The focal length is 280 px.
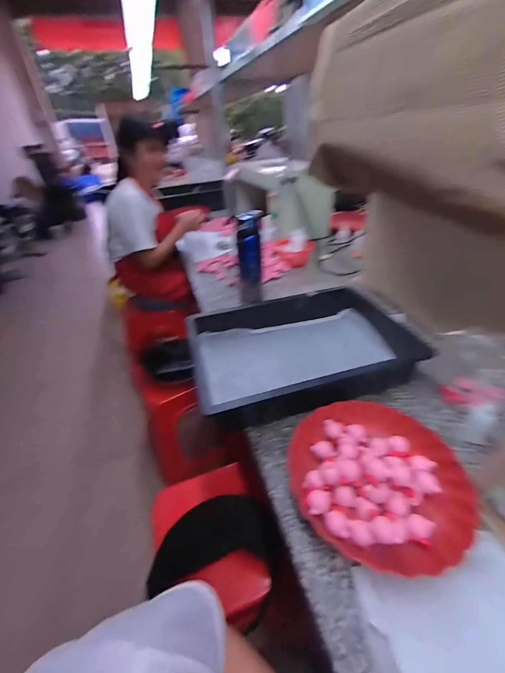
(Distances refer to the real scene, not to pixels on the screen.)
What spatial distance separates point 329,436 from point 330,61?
0.751 meters

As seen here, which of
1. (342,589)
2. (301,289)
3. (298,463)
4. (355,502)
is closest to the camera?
(342,589)

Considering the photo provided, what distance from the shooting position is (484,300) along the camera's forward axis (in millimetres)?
823

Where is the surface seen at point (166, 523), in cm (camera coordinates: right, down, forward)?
(-22.1, 48.0, 72.8)

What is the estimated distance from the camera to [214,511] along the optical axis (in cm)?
60.9

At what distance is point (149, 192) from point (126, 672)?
151.4 cm

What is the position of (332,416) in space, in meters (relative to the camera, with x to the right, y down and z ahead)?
(0.141, 0.141, 0.498)

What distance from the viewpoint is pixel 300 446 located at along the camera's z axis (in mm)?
473

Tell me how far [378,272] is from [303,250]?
309 millimetres

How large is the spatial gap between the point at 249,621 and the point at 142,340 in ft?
3.768

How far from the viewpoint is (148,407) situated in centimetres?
122.9

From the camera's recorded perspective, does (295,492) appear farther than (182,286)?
No

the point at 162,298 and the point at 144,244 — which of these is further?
the point at 162,298

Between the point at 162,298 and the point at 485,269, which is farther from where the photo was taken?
the point at 162,298

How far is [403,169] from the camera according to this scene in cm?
61.2

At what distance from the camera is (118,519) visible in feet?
3.758

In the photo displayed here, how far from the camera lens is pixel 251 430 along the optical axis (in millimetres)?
535

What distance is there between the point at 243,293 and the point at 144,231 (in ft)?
2.096

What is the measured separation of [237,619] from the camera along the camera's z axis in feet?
1.693

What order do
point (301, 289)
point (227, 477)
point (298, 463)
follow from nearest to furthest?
point (298, 463) < point (227, 477) < point (301, 289)

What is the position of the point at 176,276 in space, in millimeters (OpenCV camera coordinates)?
(-394, -311, 1462)

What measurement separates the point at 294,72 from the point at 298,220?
134.5cm

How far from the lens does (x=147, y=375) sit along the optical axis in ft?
4.109
